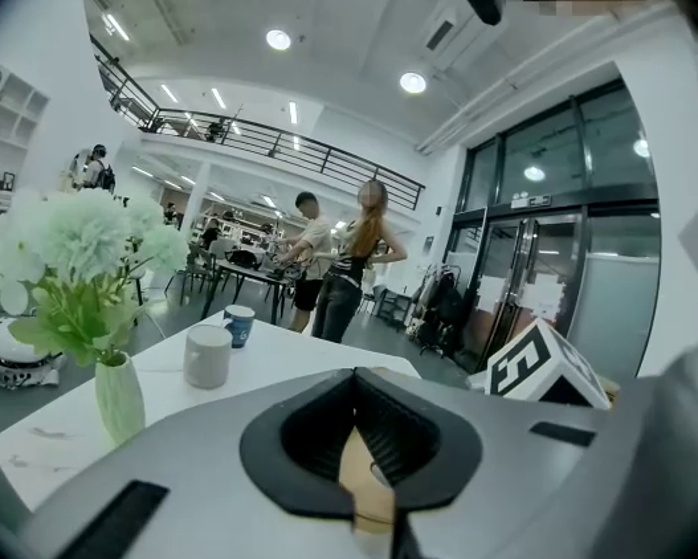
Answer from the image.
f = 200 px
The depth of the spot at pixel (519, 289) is 221 centimeters.
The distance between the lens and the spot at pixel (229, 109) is 354 centimeters.
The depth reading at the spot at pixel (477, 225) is 325 centimeters.
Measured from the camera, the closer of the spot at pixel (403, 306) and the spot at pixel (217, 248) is the spot at pixel (217, 248).
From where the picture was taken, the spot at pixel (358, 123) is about 413 centimeters away.
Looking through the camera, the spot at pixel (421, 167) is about 455 centimeters away.
